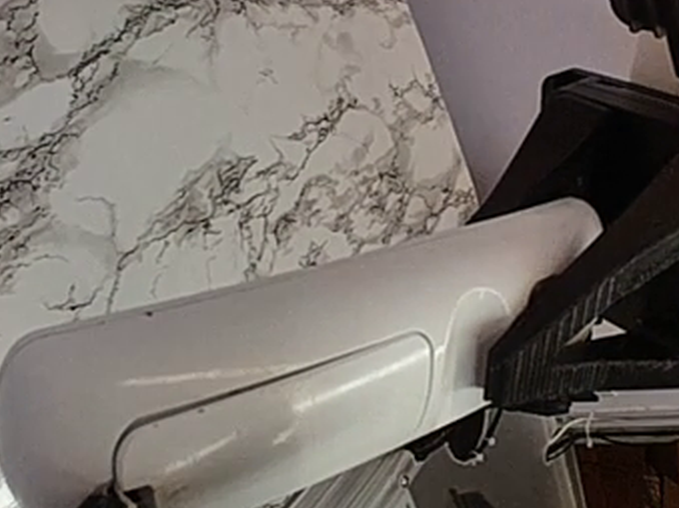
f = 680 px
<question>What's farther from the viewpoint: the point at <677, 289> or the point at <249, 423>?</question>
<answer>The point at <677, 289></answer>
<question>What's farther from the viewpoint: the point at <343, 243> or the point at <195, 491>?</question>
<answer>The point at <343, 243></answer>
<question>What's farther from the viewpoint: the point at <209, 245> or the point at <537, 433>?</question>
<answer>The point at <537, 433></answer>
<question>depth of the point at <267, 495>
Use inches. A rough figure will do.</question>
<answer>~4 in</answer>
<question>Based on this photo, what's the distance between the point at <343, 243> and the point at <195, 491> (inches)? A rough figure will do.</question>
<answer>~17 in</answer>
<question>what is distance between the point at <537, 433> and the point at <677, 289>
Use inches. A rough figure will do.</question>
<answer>~27 in</answer>
